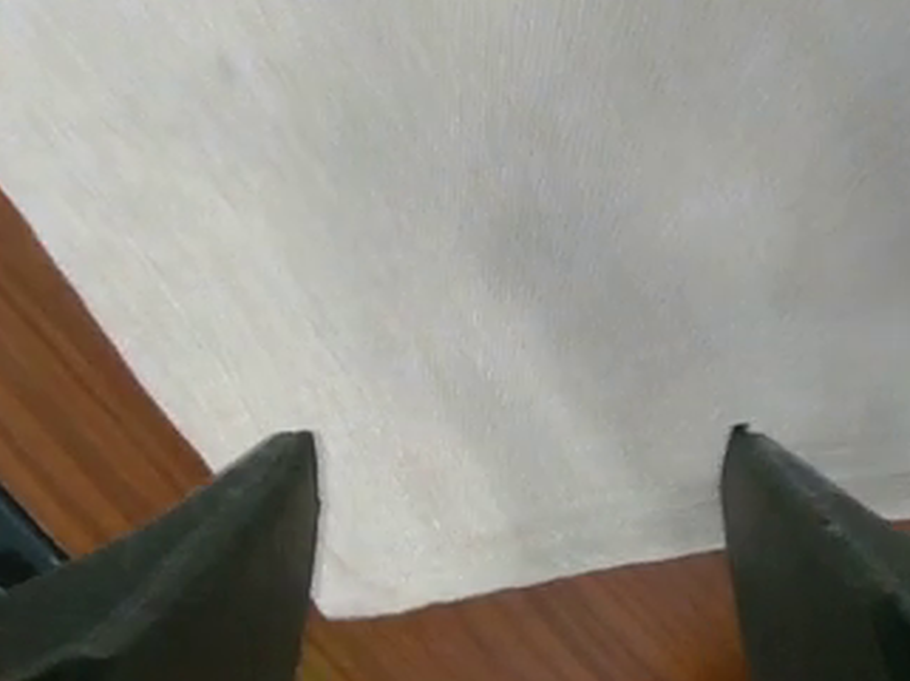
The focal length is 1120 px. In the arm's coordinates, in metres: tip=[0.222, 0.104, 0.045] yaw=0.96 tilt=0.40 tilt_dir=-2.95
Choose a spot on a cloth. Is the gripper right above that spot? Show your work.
Cloth: at (537, 55)
Going straight down, the gripper lands at: (591, 304)
Gap right in the image ≈ -0.009 m
Gap up in the image ≈ 0.041 m
Image right, in the arm's axes = (cos(yaw), sin(yaw)) = (cos(0.96), sin(0.96)) = (0.574, 0.819)
Image up, in the arm's axes = (-sin(yaw), cos(yaw)) = (-0.819, 0.574)
Move = gap right × image right + gap up × image up = -0.009 × (0.574, 0.819) + 0.041 × (-0.819, 0.574) = (-0.039, 0.016) m
Goal = tip + move = (0.222, 0.104) + (-0.039, 0.016) = (0.183, 0.120) m
Length of the move = √((-0.039)² + 0.016²) = 0.042 m
Lined up (within 0.02 m)? 0.042 ≥ 0.02, so no
